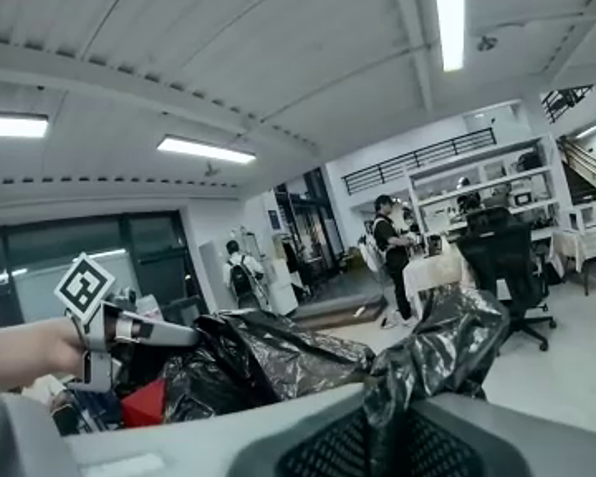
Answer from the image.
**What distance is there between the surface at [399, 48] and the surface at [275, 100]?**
I get 142.8 centimeters.

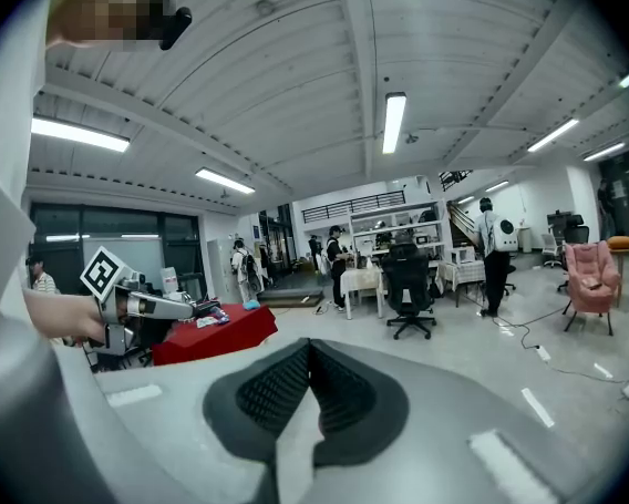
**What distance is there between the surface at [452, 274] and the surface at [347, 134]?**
I get 274.9 centimeters.

